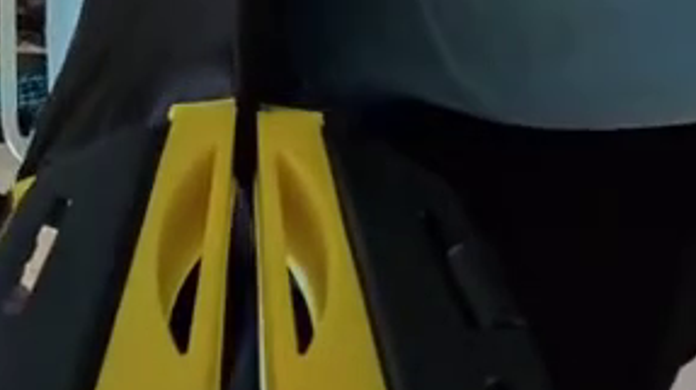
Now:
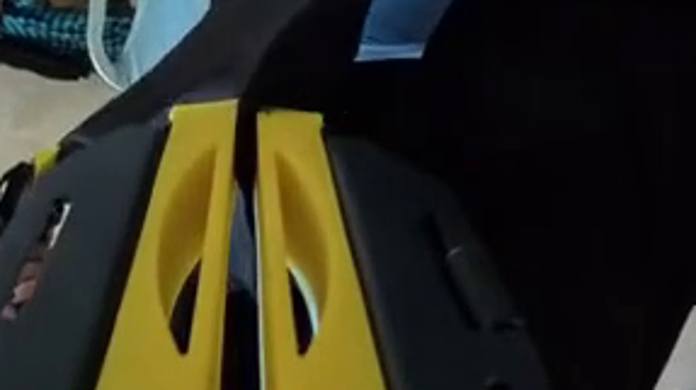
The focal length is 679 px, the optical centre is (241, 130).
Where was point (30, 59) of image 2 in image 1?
out of view
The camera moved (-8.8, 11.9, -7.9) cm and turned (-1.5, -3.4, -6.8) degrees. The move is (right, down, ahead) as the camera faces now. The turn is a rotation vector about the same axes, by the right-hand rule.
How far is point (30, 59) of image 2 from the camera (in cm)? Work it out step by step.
In image 1: out of view, so can't triangulate
Depth ~ 371.9 cm
